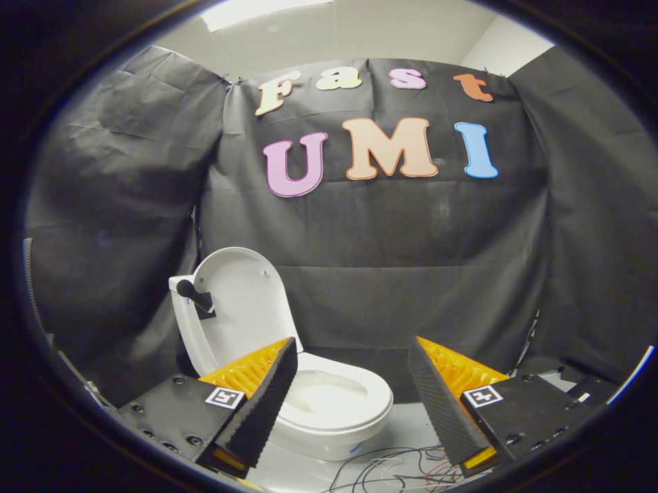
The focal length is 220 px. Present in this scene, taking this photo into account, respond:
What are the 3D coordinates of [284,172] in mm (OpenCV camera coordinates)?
(-197, -365, 906)

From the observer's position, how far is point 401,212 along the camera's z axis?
2.486 feet

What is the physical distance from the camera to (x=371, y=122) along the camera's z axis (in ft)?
2.435

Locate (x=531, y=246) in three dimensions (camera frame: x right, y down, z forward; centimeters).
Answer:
(77.8, -1.3, 60.7)

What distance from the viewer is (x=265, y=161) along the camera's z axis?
0.944 metres

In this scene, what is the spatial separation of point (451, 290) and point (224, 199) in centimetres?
107.0

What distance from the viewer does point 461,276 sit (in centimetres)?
71.2

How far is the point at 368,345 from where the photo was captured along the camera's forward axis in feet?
2.577

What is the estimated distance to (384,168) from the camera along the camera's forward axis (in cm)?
75.1

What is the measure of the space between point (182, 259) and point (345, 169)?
0.831 metres

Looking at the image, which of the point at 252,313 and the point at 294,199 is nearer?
the point at 252,313

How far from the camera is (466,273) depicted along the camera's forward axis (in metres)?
0.707

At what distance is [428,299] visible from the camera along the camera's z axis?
741 millimetres

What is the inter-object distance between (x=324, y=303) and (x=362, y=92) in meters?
1.036

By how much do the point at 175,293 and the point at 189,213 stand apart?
60.8cm

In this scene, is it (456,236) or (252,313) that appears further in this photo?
(456,236)
